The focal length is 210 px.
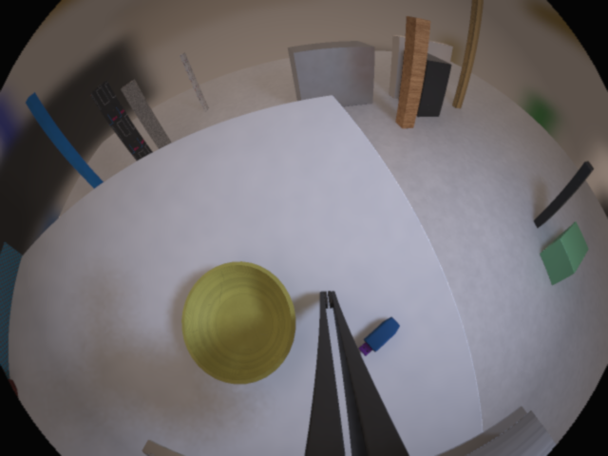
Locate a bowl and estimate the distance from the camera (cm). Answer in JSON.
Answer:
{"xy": [238, 322], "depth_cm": 14.4}

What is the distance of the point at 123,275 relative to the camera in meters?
0.18

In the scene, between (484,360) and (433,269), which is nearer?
(433,269)

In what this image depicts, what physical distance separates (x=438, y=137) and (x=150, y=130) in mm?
2664

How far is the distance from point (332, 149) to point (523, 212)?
172.4 cm

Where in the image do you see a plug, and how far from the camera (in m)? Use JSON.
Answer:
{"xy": [379, 336], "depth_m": 0.123}

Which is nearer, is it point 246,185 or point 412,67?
point 246,185

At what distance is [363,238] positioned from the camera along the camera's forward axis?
0.563 ft

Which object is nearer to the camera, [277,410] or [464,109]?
[277,410]

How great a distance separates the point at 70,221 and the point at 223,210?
20.51 inches

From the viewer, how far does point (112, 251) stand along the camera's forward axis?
8.14 inches

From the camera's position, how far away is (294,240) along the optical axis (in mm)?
179

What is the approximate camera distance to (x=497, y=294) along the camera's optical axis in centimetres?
71.5

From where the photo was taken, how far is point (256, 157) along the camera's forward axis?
24.8 cm

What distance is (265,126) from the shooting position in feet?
0.94

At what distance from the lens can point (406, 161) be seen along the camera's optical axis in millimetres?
1242

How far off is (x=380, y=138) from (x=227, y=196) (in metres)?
1.50

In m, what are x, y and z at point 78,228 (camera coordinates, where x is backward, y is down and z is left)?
(-0.260, 0.001, 0.499)

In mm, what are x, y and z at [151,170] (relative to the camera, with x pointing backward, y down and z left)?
(-286, -101, 269)
